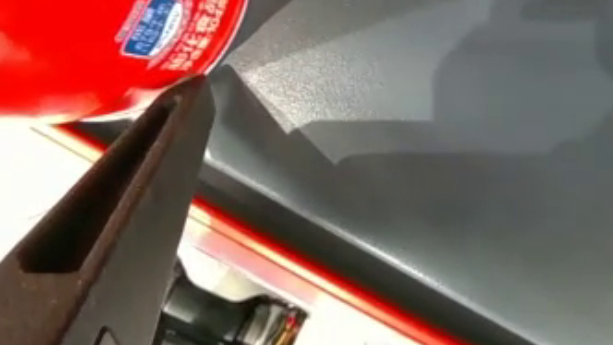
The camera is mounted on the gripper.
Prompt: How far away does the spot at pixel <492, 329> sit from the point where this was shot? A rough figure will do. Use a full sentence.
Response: The distance between the lens and the spot at pixel <492, 329> is 14 centimetres.

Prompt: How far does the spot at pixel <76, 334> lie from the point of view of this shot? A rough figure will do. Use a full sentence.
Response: The spot at pixel <76, 334> appears at a camera distance of 8 centimetres.

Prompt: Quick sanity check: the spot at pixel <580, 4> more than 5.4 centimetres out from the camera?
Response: yes

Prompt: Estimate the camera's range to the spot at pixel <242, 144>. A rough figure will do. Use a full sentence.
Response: From the viewpoint of this photo, the spot at pixel <242, 144> is 14 centimetres away.

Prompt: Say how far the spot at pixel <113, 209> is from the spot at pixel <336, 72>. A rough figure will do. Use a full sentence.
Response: The direct distance between the spot at pixel <113, 209> and the spot at pixel <336, 72> works out to 6 centimetres.

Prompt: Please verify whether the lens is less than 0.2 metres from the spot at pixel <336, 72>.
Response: yes

